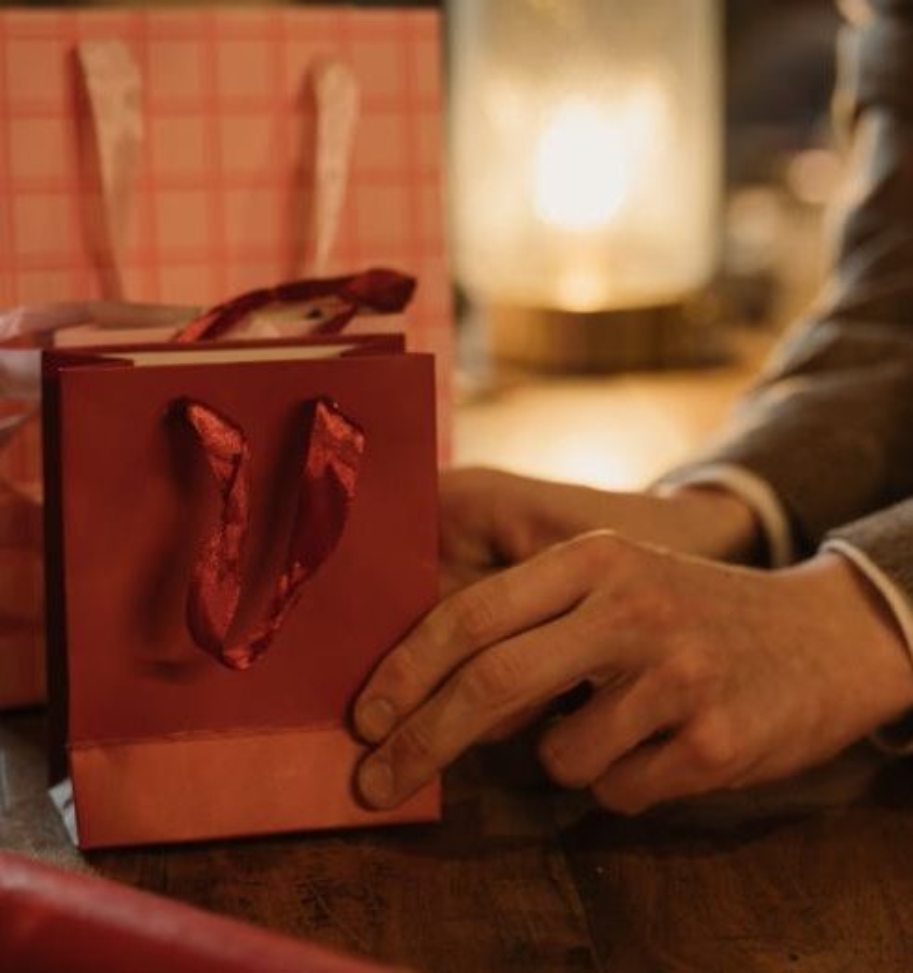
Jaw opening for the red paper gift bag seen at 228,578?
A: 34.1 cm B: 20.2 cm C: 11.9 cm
C
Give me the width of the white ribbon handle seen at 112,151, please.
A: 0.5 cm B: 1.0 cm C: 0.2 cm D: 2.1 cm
D
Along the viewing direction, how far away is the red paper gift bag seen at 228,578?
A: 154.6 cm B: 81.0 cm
B
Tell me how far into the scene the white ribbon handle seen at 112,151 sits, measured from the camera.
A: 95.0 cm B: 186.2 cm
A
